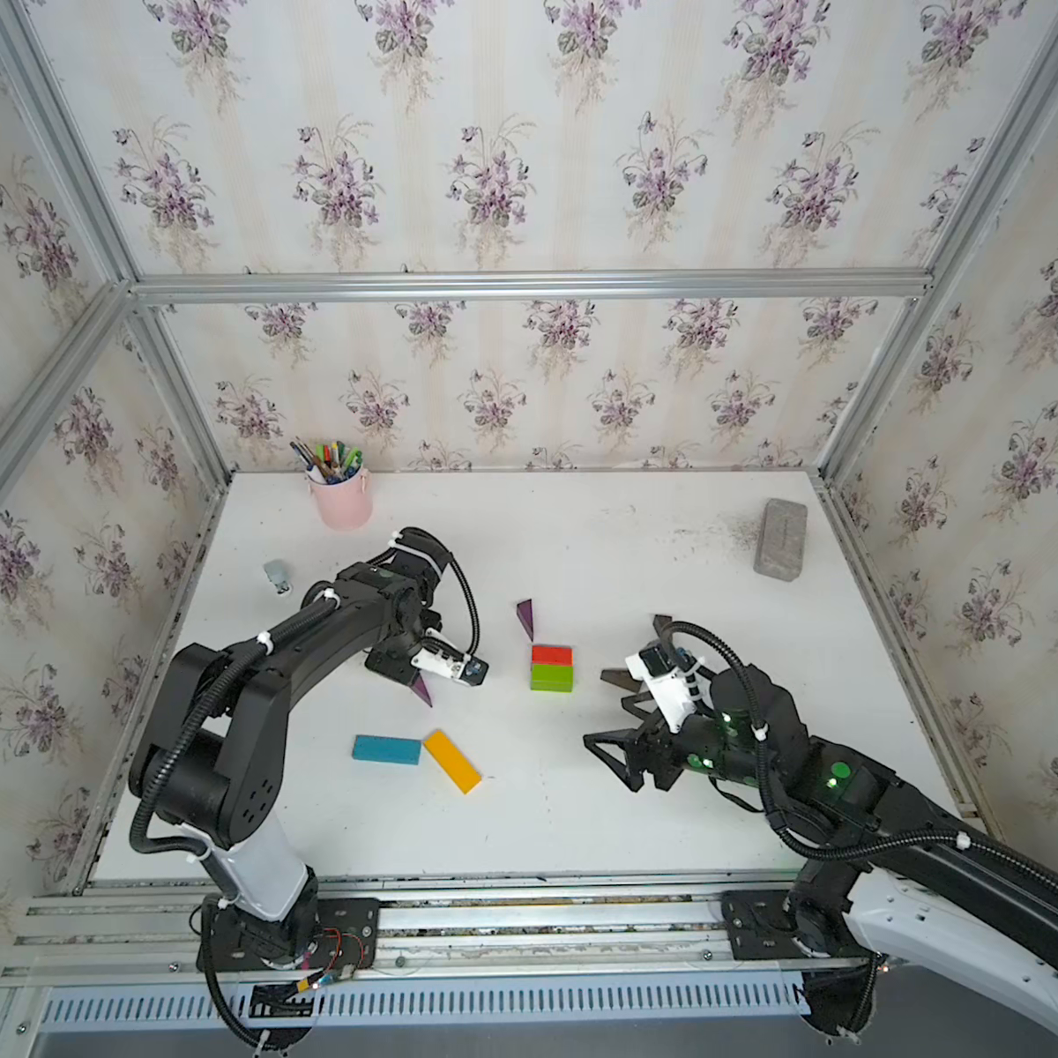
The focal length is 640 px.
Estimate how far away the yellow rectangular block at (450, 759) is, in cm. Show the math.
Edge pixels: (427, 732), (474, 786)
Actual size ~ 9.7 cm
Size in pixels = sqrt((474 - 427)**2 + (786 - 732)**2) = 72 px
Distance from the camera = focal length * actual size / size in pixels = 640 * 9.7 / 72 = 86.2 cm
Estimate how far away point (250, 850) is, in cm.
54.1
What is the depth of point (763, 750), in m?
0.566
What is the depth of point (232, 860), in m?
0.527
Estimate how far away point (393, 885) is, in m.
0.798
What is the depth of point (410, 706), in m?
0.927
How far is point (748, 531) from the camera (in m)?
1.144
